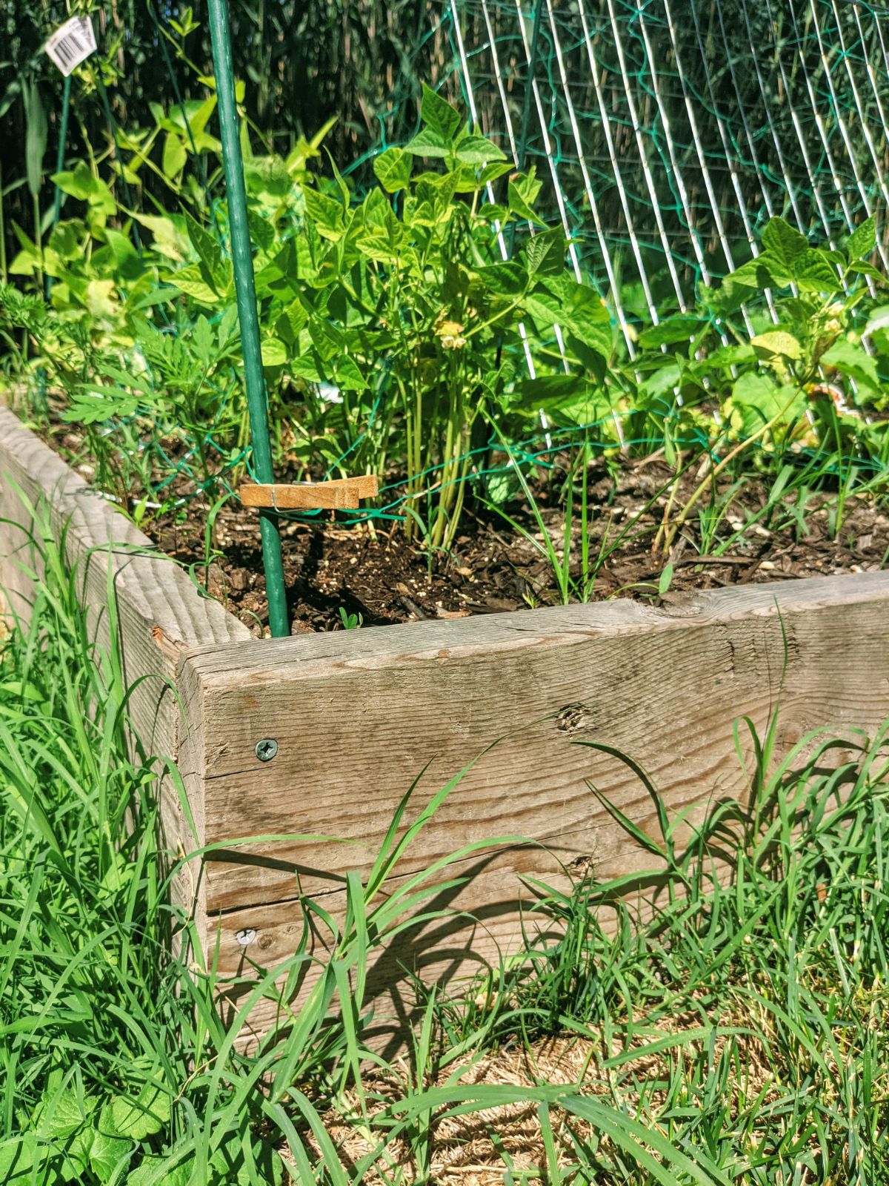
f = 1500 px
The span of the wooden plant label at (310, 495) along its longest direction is 3.7 in.
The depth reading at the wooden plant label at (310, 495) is 40.4 in.
